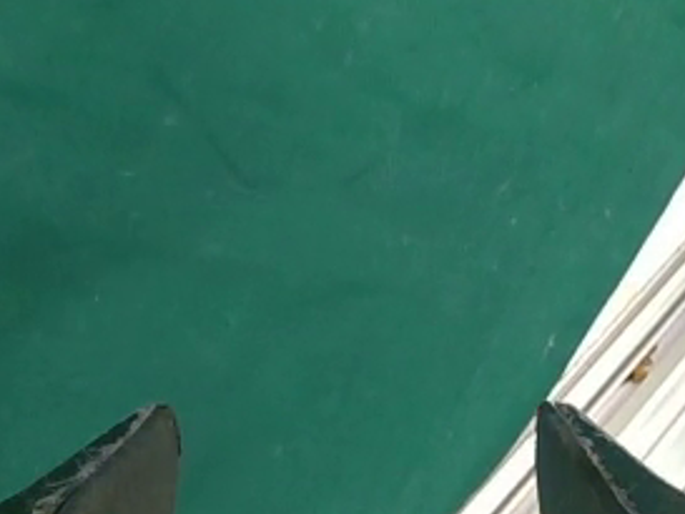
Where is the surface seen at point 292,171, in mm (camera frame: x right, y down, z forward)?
(-13, -22, 254)

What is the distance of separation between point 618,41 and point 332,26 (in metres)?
0.111

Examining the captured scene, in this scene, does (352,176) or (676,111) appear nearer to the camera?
(352,176)

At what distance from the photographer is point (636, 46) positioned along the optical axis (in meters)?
0.320

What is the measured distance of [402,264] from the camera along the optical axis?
0.910ft

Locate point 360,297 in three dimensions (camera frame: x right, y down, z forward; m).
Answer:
(0.005, 0.011, 0.271)

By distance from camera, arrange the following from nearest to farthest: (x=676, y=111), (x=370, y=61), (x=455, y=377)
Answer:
(x=370, y=61) < (x=455, y=377) < (x=676, y=111)

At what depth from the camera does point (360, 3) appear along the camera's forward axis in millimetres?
259

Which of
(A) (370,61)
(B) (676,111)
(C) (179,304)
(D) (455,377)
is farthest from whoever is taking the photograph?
(B) (676,111)

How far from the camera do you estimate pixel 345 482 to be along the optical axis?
10.89 inches

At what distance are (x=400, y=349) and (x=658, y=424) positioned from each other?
0.437ft

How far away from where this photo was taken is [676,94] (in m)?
0.335

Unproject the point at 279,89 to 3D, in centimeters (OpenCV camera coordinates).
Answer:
(-1.6, -4.2, 24.9)

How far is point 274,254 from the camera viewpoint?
0.834ft

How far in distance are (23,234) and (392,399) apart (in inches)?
4.52

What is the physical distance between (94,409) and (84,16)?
0.090m

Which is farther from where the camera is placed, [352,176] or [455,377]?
[455,377]

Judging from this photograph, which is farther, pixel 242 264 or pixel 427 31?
pixel 427 31

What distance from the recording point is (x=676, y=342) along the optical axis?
0.359 m

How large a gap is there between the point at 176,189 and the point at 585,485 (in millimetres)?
150

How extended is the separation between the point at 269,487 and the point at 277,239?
0.218ft

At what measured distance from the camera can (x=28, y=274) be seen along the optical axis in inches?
8.67

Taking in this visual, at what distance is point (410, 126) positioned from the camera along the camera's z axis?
0.273 metres
